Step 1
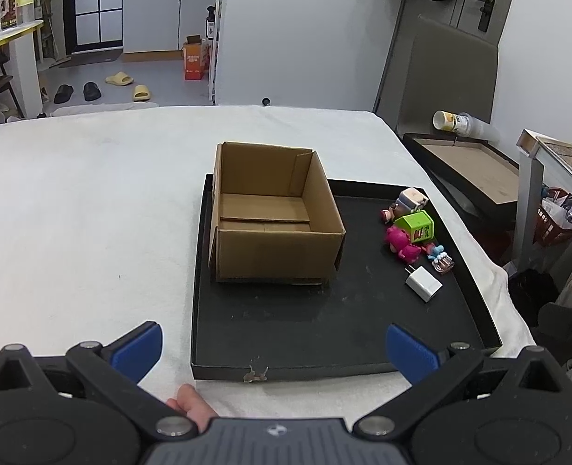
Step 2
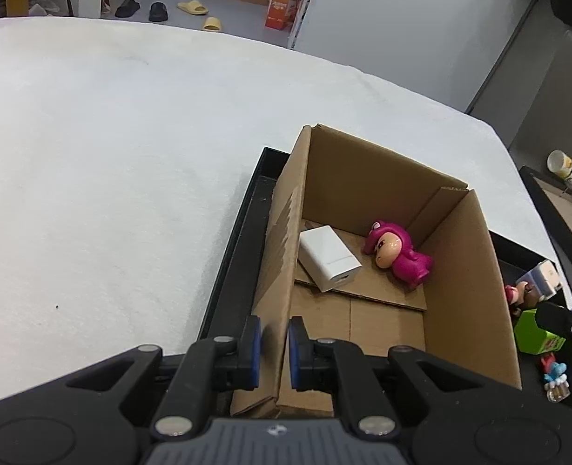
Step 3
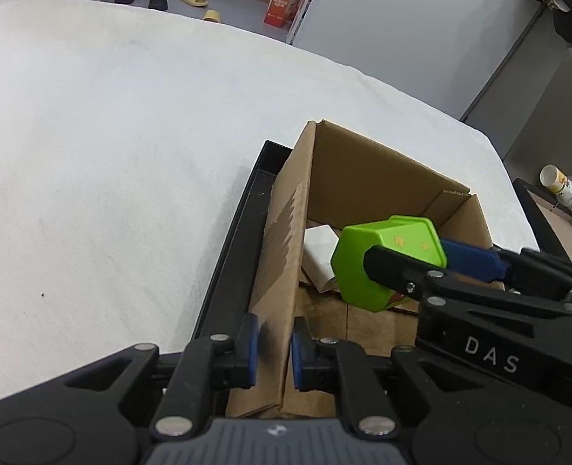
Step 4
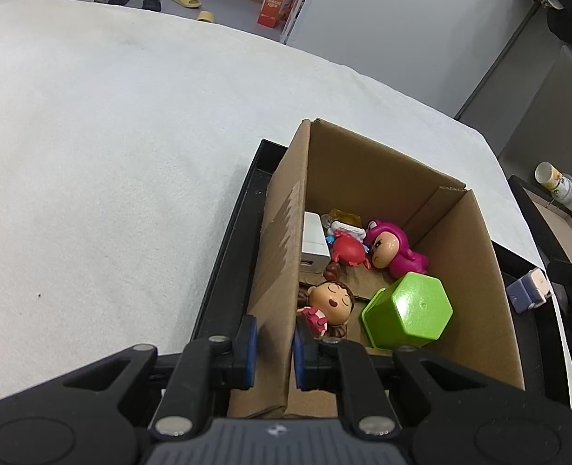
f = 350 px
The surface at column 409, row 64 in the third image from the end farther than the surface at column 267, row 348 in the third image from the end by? Estimated 51.6 inches.
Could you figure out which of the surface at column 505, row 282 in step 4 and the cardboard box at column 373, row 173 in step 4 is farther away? The surface at column 505, row 282 in step 4 is further away.
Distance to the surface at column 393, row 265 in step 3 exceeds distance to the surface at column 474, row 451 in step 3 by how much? About 4.2 inches further away.
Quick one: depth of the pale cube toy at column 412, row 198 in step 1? 23.5 inches from the camera.
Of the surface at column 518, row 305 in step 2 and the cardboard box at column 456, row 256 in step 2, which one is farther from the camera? Farther: the surface at column 518, row 305 in step 2
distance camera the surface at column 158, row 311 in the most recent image I'd estimate 8.5 inches.
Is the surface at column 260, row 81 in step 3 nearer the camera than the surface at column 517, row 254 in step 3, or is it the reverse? The surface at column 517, row 254 in step 3 is closer.
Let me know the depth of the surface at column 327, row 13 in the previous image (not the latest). It's about 52.5 inches away.
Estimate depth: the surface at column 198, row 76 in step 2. That's 18.0 inches.
